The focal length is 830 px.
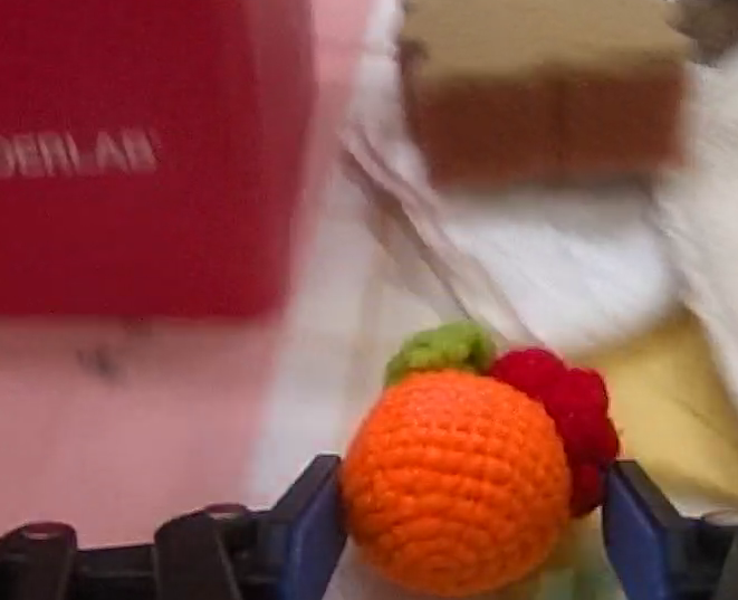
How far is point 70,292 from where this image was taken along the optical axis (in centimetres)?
19.4

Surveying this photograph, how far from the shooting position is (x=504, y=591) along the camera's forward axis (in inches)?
6.11

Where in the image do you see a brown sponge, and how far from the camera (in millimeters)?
(548,76), 174 millimeters

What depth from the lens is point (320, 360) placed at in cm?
19.8

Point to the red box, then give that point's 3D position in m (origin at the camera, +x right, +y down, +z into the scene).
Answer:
[44, 43], at (-0.062, -0.047, 0.143)

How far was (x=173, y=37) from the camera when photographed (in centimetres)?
14.4

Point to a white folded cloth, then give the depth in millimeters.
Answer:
(548, 264), 188 millimeters

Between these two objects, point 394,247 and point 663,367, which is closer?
point 663,367

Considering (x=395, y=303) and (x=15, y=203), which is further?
(x=395, y=303)

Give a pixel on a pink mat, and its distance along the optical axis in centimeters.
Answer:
[44,421], 18.8 centimeters

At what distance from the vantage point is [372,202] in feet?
0.771

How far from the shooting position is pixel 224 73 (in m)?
0.152

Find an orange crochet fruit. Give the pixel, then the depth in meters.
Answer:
(454, 494), 0.112 meters

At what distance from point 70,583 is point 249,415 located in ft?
0.343

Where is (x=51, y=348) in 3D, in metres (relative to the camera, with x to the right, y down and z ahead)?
(-0.081, 0.012, 0.202)

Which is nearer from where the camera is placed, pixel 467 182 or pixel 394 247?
pixel 467 182

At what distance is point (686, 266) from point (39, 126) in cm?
14.2

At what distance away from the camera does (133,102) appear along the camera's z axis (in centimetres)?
15.4

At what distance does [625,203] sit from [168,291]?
0.366 feet

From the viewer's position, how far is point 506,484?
0.112 m

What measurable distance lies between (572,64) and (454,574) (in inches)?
4.42

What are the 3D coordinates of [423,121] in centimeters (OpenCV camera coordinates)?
(1.2, -4.0, 18.4)
